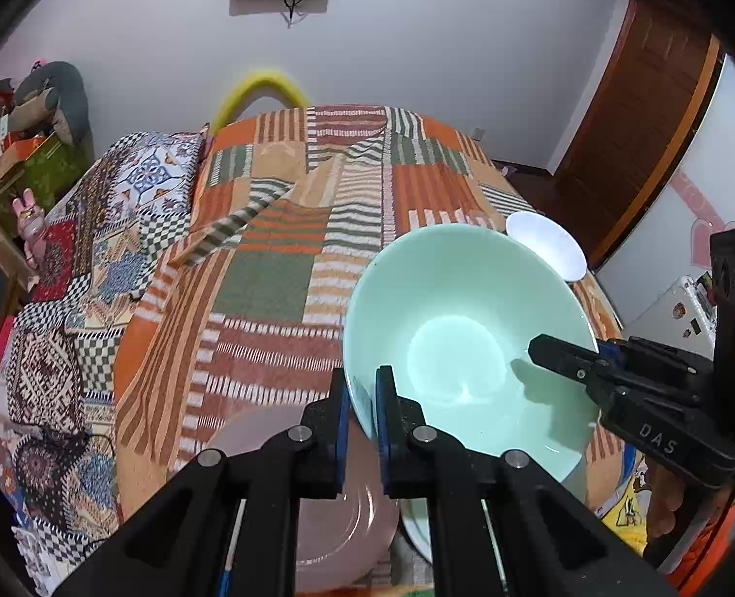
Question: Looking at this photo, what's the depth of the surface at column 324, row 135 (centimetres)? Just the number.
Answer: 61.0

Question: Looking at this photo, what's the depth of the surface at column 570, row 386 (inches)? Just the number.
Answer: 5.5

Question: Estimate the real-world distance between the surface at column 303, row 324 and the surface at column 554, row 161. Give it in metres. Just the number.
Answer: 2.480

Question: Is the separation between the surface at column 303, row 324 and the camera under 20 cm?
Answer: no

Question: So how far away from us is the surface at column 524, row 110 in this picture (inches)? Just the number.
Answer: 57.7

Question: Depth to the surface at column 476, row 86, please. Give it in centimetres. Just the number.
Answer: 128.8

